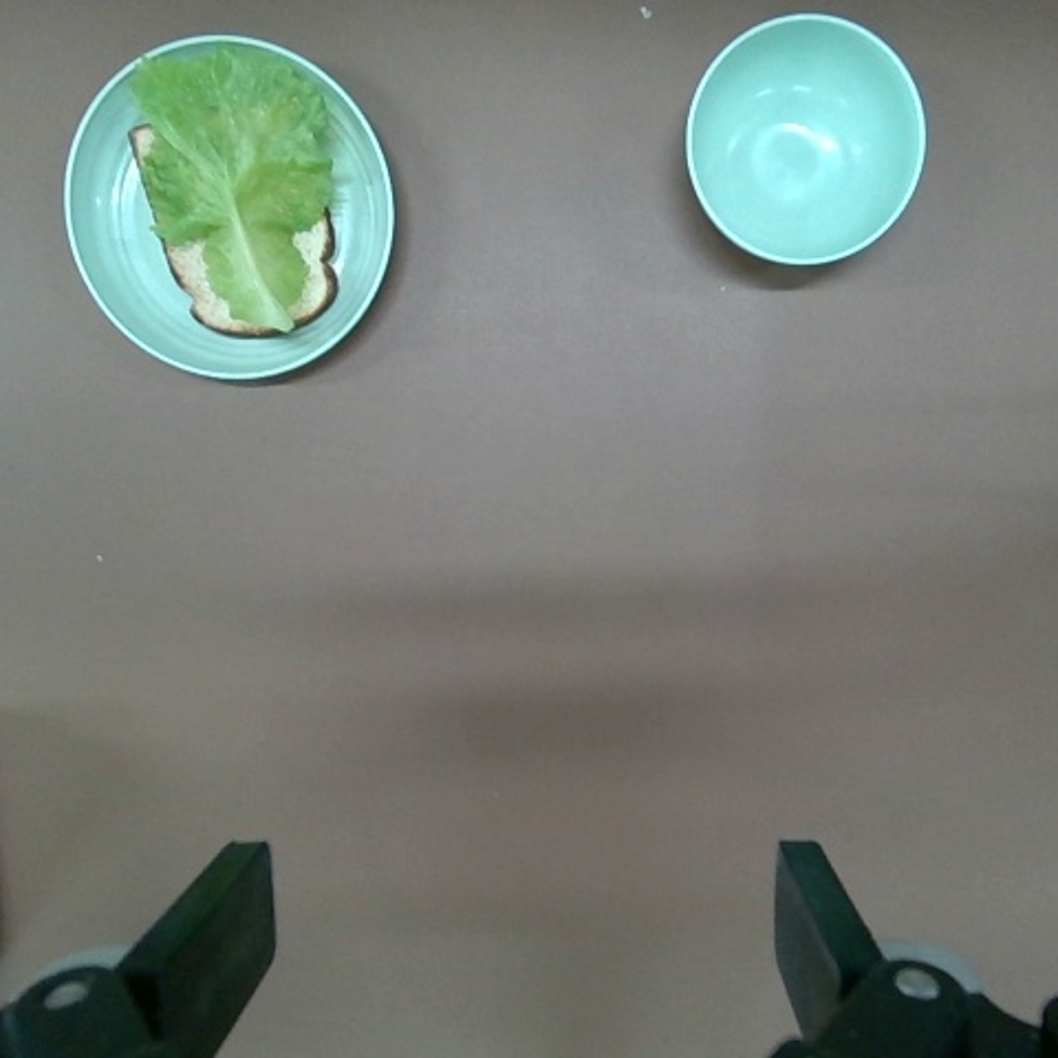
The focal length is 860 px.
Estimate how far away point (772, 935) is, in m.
0.60
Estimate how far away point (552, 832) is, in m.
0.59
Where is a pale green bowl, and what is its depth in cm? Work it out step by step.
Location: (805, 126)
Edge pixels: (718, 227), (891, 54)
Apparent size = sqrt((891 - 718)^2 + (227 - 54)^2) = 245 px
True size ≈ 13.3 cm
Distance from the camera = focal length * true size / apparent size = 860 * 13.3 / 245 = 46.7 cm
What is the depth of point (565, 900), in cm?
60.2
